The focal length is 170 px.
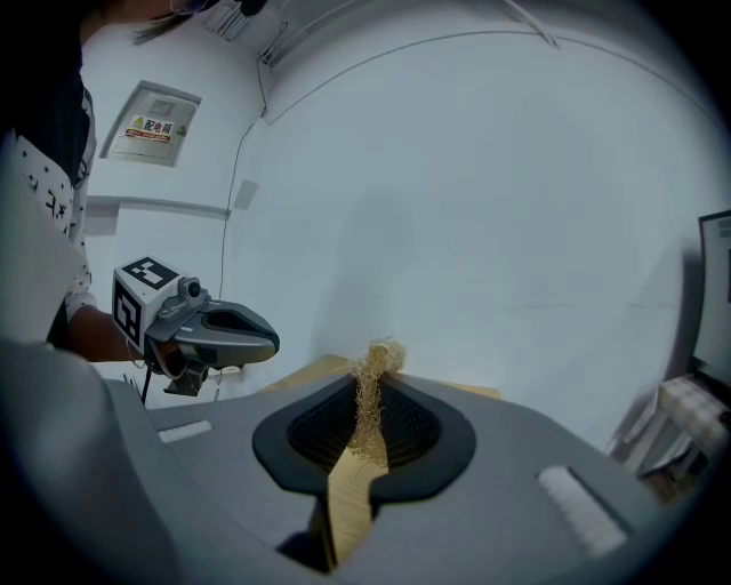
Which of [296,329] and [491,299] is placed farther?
[296,329]

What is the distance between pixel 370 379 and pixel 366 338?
0.499m

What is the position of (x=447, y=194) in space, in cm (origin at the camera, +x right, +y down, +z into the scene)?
(22.4, -25.8, 42.1)

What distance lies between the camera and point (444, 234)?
438 millimetres

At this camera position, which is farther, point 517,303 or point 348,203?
point 348,203

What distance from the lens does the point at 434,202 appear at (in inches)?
17.33

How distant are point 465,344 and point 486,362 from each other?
83 millimetres

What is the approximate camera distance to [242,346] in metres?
0.129

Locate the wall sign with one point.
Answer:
[152, 126]

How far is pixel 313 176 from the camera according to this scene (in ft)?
2.094

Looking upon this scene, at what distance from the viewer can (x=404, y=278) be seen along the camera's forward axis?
503mm

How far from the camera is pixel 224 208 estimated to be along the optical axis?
80.6 cm

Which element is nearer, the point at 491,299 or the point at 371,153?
the point at 491,299

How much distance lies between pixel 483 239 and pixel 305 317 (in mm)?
689

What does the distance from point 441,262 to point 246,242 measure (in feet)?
3.460

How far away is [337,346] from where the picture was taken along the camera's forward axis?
25.12 inches

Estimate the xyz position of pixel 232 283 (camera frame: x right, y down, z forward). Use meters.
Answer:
(-0.840, -0.024, 0.928)

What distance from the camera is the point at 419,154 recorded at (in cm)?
43.9
